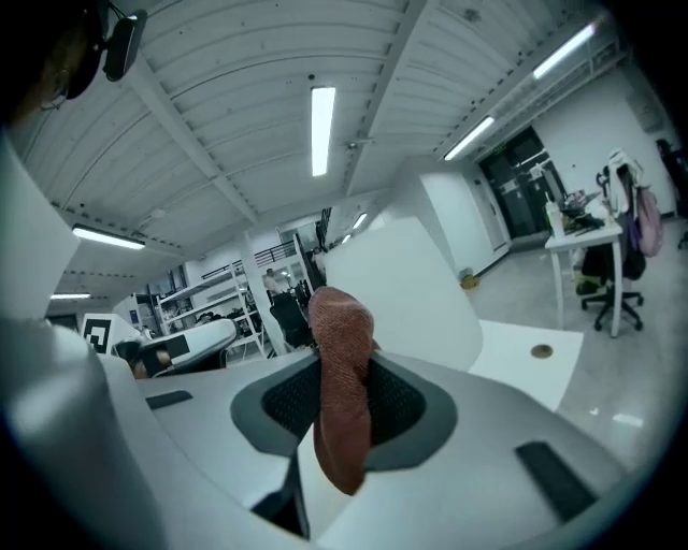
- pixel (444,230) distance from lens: 272.9 centimetres
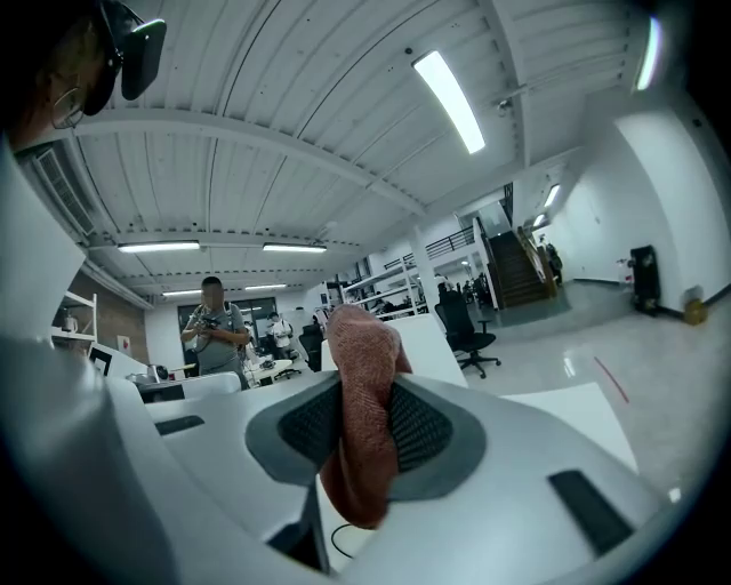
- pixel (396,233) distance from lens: 369.7 centimetres
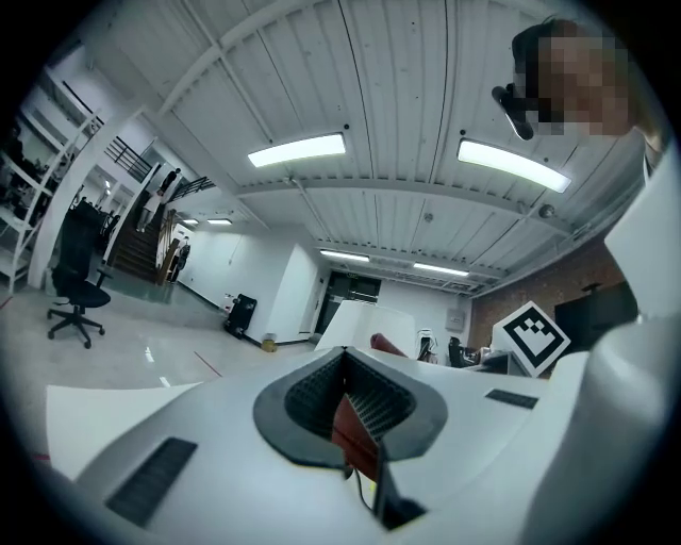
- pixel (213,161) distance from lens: 201.5 centimetres
